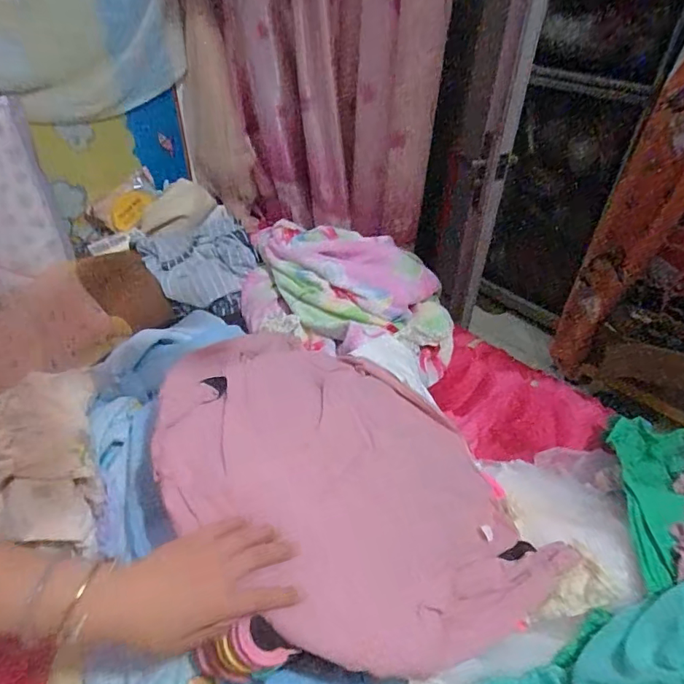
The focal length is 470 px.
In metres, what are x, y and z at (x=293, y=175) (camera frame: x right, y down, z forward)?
(-0.125, -0.429, 1.217)

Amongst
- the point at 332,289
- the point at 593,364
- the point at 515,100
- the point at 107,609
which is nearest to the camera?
the point at 107,609

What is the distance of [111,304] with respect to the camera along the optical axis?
912mm

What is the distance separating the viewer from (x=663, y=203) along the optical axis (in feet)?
4.440

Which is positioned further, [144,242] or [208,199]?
[208,199]

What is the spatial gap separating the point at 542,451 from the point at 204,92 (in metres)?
1.099

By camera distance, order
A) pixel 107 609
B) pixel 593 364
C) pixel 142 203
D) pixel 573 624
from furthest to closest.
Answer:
pixel 593 364
pixel 142 203
pixel 573 624
pixel 107 609

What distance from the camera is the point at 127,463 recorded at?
2.045ft

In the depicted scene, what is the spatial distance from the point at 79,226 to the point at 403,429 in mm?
974

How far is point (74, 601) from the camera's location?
0.349 m

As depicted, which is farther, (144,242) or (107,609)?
(144,242)

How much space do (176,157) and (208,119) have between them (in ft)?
0.406

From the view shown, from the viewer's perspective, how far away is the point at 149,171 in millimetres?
1177

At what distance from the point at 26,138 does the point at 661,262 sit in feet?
5.448

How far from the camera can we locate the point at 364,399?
2.088 ft

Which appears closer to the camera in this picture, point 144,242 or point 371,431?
point 371,431

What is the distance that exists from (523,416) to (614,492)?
0.625 ft

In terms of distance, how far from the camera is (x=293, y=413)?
1.840 ft

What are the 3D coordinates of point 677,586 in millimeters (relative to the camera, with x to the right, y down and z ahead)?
(350, 255, 498)

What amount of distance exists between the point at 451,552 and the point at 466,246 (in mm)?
867

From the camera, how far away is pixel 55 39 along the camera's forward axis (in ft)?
3.063

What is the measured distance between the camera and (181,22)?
1.078 m

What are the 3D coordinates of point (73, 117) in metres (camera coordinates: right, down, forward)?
(-0.592, -0.496, 1.039)
